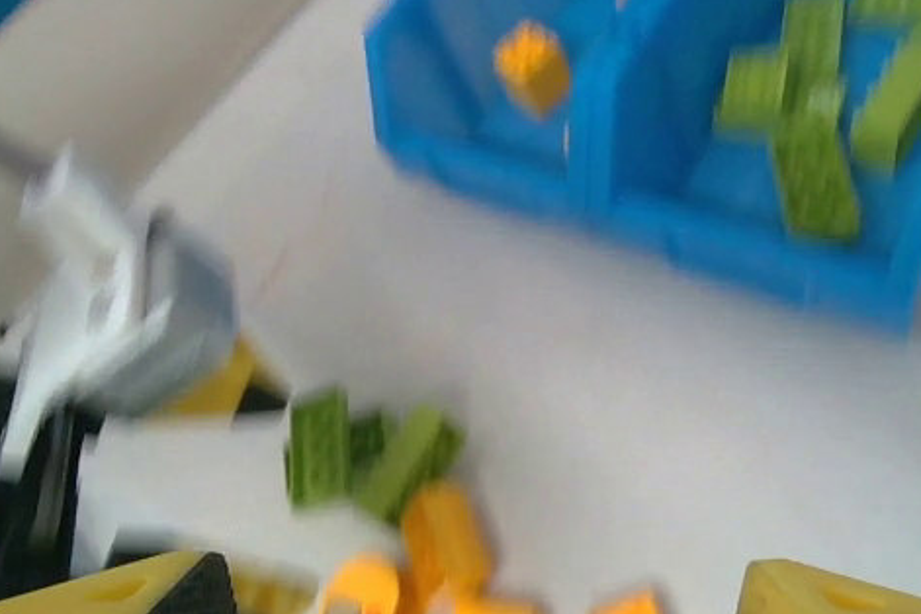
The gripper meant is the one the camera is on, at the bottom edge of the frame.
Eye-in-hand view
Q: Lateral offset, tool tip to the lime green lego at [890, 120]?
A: Right 19.8 cm
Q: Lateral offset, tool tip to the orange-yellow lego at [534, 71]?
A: Right 3.4 cm
